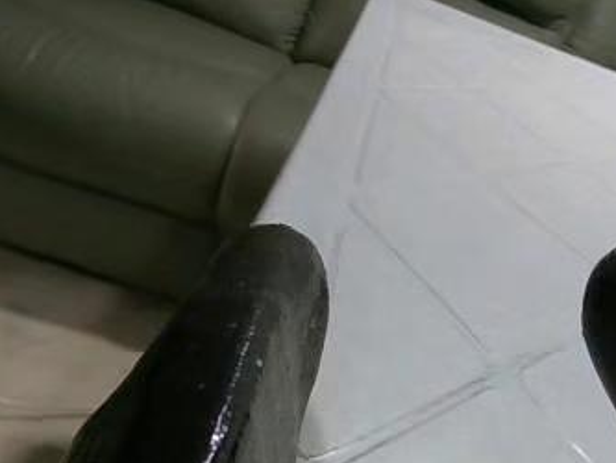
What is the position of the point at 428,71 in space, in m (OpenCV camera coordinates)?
(0.094, -0.123, 0.570)

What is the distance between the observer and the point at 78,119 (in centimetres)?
107.7

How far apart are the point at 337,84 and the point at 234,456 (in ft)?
1.388

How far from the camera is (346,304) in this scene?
0.266 m

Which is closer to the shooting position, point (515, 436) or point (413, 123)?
point (515, 436)

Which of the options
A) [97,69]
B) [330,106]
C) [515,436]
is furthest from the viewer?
[97,69]

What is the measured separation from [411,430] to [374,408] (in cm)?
1.3

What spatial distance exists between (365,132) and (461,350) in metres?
0.182

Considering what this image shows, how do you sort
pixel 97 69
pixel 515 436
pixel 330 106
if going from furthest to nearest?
pixel 97 69 → pixel 330 106 → pixel 515 436

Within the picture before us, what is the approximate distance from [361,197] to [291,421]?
26.5cm

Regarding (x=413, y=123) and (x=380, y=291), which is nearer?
(x=380, y=291)

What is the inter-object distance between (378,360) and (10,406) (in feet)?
3.146

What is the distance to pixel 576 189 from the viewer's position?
0.450 m

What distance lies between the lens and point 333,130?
403 millimetres

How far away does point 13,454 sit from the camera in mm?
1029

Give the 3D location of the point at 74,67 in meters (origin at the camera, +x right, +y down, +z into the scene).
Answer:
(-0.318, -0.227, 1.081)

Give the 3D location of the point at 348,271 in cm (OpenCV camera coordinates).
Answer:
(1.6, 1.5, 28.5)

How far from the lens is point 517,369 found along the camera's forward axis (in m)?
0.263

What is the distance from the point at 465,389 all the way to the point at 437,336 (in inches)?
1.07

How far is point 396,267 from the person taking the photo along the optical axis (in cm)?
30.0

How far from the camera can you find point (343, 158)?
376 mm

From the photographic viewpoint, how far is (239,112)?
3.660ft
